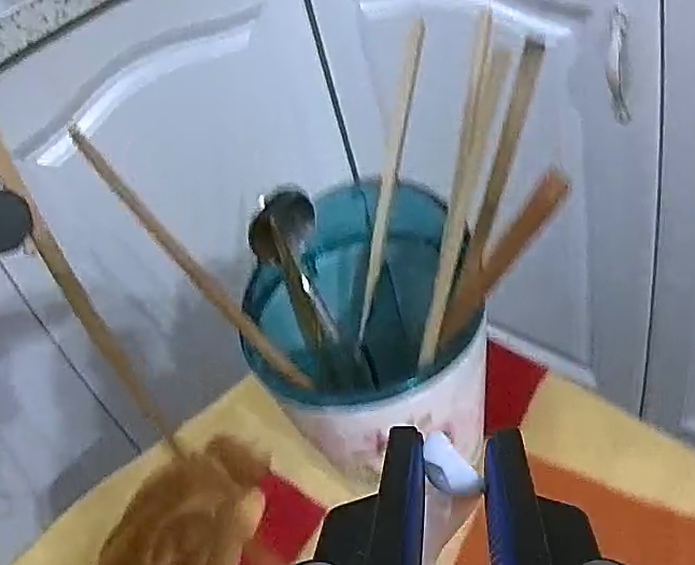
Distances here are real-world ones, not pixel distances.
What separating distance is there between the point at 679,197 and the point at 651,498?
350 millimetres

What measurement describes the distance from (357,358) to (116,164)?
1.474 feet

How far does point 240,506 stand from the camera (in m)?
0.389

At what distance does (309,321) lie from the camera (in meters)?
0.354

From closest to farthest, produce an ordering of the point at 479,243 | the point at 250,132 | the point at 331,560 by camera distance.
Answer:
1. the point at 331,560
2. the point at 479,243
3. the point at 250,132

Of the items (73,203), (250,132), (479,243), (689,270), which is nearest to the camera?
(479,243)

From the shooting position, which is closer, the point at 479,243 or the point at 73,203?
the point at 479,243

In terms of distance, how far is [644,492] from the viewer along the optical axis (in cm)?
32.1

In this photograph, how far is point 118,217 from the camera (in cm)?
70.7

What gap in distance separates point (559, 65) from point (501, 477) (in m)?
0.553

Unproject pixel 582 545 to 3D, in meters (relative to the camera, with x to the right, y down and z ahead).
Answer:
(0.033, 0.038, 0.085)

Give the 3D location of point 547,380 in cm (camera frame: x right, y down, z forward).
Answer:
(12.4, 6.2, 39.8)

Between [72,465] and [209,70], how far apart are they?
0.505 meters

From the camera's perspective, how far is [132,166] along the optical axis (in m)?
0.699

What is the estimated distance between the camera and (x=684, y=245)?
593 millimetres

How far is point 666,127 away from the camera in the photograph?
52.7cm

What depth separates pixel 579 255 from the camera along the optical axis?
0.717 m

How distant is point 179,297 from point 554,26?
0.532 metres

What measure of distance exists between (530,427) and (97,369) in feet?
1.817

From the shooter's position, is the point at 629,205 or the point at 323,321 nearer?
the point at 323,321

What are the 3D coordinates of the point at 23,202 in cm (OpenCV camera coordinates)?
(-9.6, -2.3, 17.8)

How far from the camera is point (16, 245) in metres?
0.177

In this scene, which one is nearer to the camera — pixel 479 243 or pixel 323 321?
pixel 479 243
